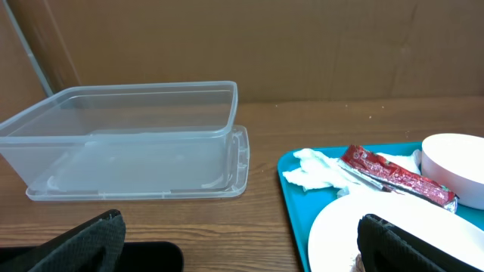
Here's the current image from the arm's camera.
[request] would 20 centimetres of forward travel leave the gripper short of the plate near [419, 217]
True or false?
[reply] false
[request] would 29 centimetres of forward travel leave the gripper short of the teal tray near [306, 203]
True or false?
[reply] false
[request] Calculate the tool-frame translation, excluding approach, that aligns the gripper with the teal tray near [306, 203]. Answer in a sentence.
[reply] The sideways and vertical offset from the gripper's axis to the teal tray near [306, 203] is 8.1 centimetres to the right and 14.3 centimetres down.
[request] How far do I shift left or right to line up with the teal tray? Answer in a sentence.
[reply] To be in line with the teal tray, the fingertips should slide 8.1 centimetres to the right.
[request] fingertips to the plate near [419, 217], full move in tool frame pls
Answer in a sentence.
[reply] Measured from the fingertips in the gripper frame, the plate near [419, 217] lies 19.5 centimetres to the right, 12.7 centimetres down and 13.2 centimetres forward.
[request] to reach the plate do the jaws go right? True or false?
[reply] true
